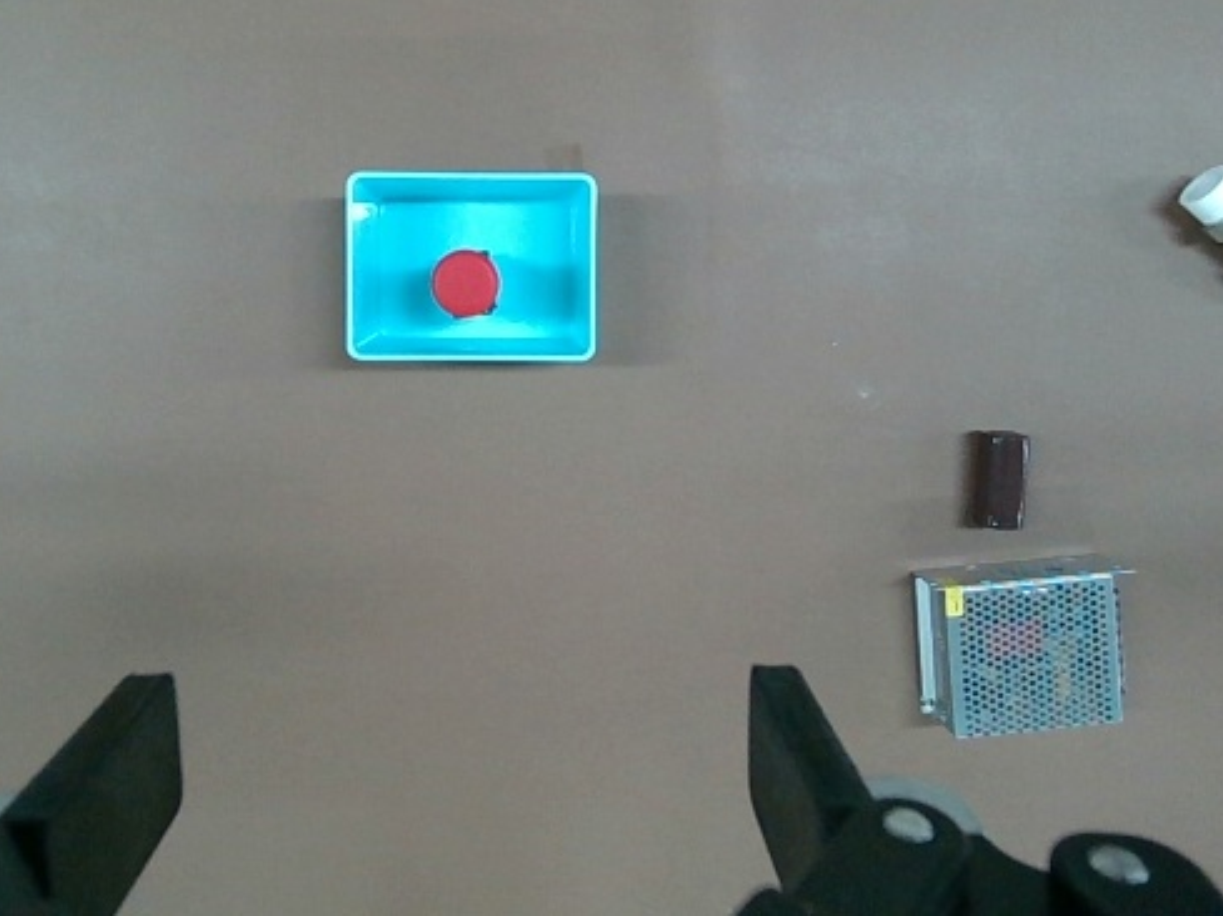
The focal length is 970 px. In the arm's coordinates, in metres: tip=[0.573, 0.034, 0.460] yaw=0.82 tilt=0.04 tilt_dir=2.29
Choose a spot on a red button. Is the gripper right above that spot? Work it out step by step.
Red button: pixel (463, 276)
Where the gripper would land: (513, 388)
Offset right in the image ≈ -0.026 m
Offset up in the image ≈ 0.073 m
Image right, in the arm's axes = (cos(yaw), sin(yaw)) = (cos(0.82), sin(0.82)) = (0.682, 0.731)
Image up, in the arm's axes = (-sin(yaw), cos(yaw)) = (-0.731, 0.682)
Move = offset right * image right + offset up * image up = -0.026 * (0.682, 0.731) + 0.073 * (-0.731, 0.682) = (-0.071, 0.031) m
New position = tip + move = (0.573, 0.034) + (-0.071, 0.031) = (0.502, 0.065) m
Length of the move = sqrt((-0.071)^2 + 0.031^2) = 0.077 m
Lined up (within 0.02 m)? 0.077 >= 0.02, so no
